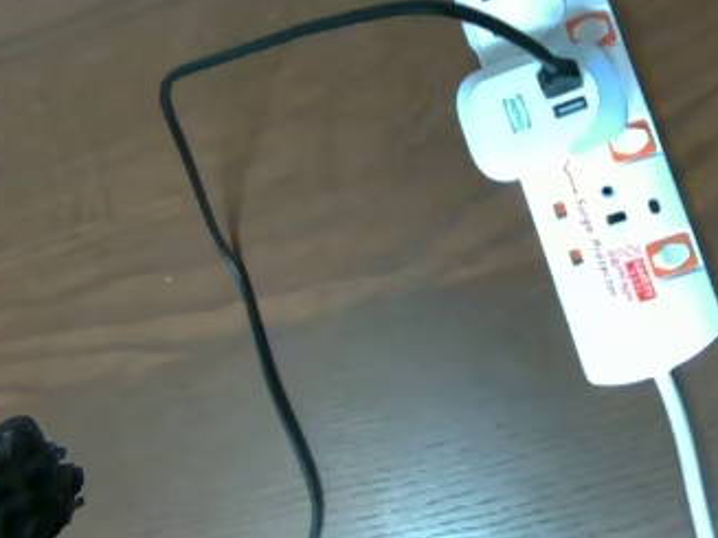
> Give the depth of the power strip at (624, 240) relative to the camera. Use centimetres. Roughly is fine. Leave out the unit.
31
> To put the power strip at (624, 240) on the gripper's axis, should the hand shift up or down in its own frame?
down
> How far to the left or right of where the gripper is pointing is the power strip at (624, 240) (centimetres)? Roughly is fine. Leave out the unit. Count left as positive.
-10
